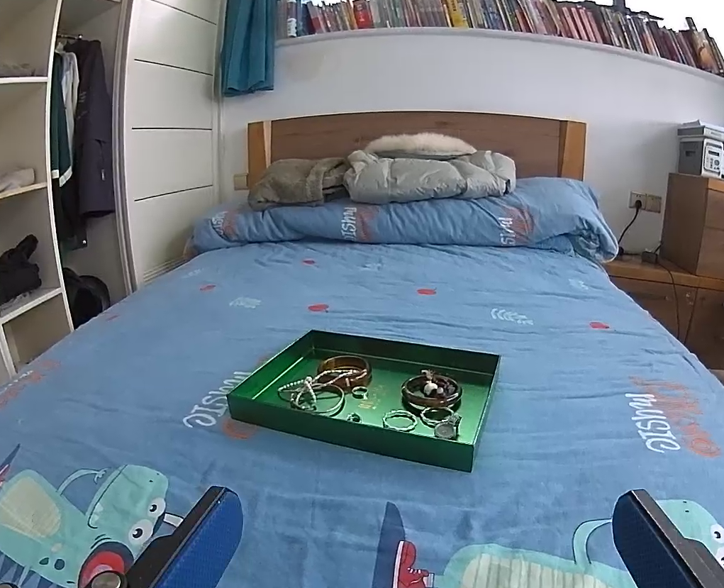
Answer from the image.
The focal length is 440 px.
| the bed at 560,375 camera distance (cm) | 58.5 |
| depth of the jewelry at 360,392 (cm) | 55.9 |
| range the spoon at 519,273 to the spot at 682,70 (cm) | no spoon in this image |
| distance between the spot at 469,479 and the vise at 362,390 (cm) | vise not visible |
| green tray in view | yes |
